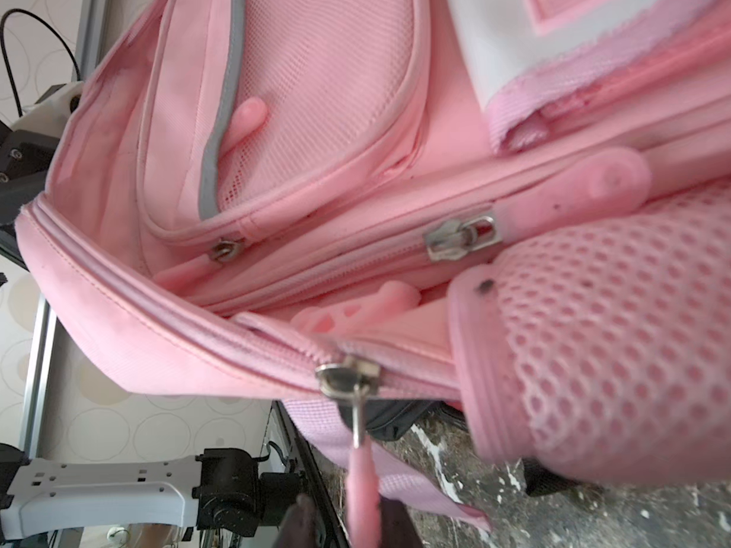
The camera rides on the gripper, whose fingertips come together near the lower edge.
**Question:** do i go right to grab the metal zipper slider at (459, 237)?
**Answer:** Yes.

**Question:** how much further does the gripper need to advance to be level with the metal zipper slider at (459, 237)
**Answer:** Something like 4.6 cm.

